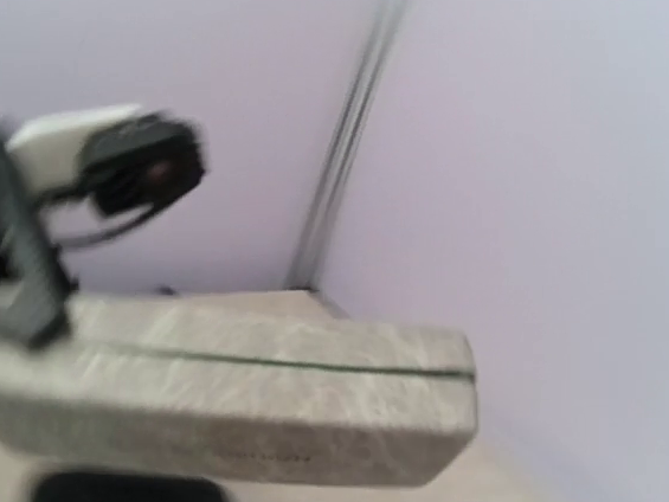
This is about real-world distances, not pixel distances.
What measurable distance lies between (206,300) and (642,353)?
1.821 ft

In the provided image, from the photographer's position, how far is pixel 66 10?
58.4 cm

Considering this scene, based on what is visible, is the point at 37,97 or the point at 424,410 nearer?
the point at 424,410

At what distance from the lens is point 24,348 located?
157 mm

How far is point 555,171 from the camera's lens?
672 millimetres

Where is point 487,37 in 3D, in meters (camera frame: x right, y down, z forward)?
(0.196, -0.274, 0.736)

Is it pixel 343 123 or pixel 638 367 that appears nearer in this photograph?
pixel 638 367

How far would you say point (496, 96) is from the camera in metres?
0.730

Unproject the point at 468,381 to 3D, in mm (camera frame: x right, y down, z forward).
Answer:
(40, 39, 177)

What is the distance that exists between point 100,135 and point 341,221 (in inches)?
28.73

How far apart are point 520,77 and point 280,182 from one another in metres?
0.368

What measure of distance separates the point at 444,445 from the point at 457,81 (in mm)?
676

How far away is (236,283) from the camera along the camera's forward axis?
0.898m

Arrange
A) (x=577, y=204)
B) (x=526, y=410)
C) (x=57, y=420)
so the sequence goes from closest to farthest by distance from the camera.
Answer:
(x=57, y=420) < (x=577, y=204) < (x=526, y=410)

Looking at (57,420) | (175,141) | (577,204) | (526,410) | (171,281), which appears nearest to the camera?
(57,420)

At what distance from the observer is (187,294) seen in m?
0.846

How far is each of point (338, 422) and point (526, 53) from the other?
2.113 ft

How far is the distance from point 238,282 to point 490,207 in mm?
387

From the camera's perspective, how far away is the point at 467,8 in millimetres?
757

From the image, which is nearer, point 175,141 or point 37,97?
point 175,141

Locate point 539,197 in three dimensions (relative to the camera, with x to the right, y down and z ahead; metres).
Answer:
(0.242, -0.063, 0.690)

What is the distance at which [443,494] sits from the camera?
22.02 inches

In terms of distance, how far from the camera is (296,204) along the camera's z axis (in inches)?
35.84
